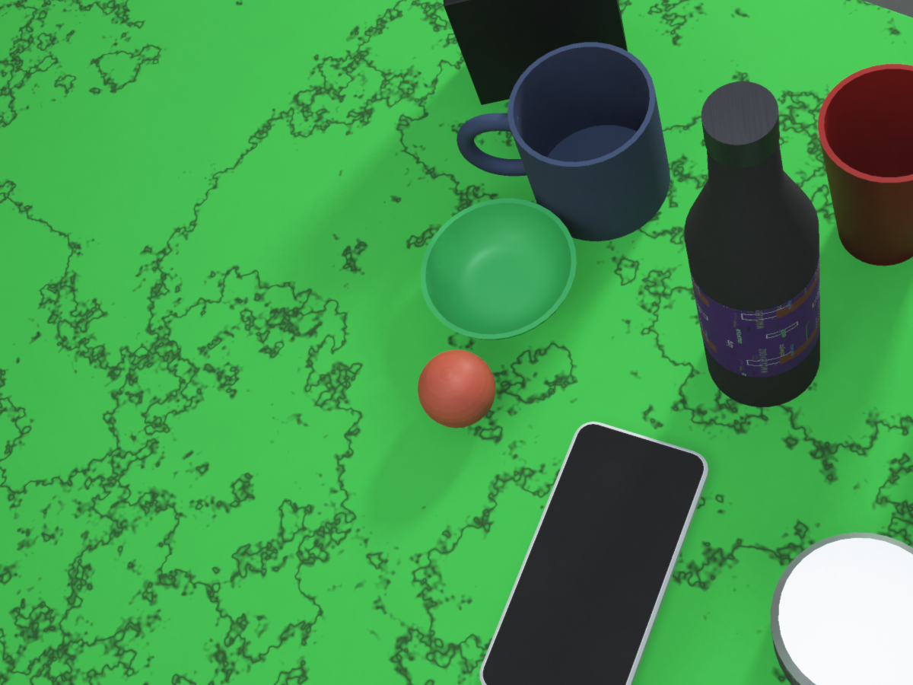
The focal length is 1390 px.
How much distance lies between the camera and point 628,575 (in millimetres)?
706

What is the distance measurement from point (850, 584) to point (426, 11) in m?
0.464

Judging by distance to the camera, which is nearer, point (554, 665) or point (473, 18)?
point (554, 665)

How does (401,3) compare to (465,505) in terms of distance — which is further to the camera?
(401,3)

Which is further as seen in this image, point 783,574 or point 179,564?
point 179,564

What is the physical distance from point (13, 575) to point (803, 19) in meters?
0.570

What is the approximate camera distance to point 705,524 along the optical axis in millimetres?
716

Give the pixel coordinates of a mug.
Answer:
(583, 125)

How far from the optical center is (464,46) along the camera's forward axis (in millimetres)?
811

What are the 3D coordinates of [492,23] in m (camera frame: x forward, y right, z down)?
(0.794, 0.021, -0.183)

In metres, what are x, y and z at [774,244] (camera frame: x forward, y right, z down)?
(0.599, 0.138, -0.042)

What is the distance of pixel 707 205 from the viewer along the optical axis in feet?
1.970

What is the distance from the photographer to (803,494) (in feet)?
2.333

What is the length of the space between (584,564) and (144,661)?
24.8cm

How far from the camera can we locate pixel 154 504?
798 millimetres

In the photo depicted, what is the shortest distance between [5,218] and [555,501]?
428 millimetres

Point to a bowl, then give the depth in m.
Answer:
[498,269], 0.806 m

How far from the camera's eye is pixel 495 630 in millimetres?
712

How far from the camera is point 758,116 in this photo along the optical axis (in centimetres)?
54.4
